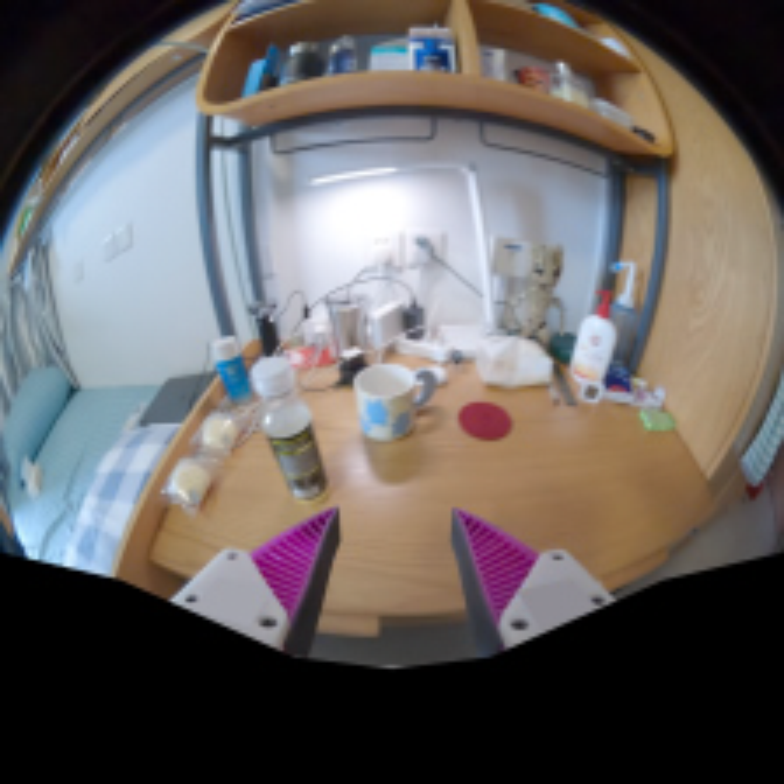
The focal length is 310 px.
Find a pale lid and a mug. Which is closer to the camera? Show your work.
Pale lid: pixel (274, 376), depth ≈ 24.5 cm
Mug: pixel (390, 404), depth ≈ 40.1 cm
Compare the depths: 24.5 < 40.1
Closer to the camera: pale lid
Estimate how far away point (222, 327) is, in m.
0.506
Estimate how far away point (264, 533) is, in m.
0.319
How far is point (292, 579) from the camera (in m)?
0.083
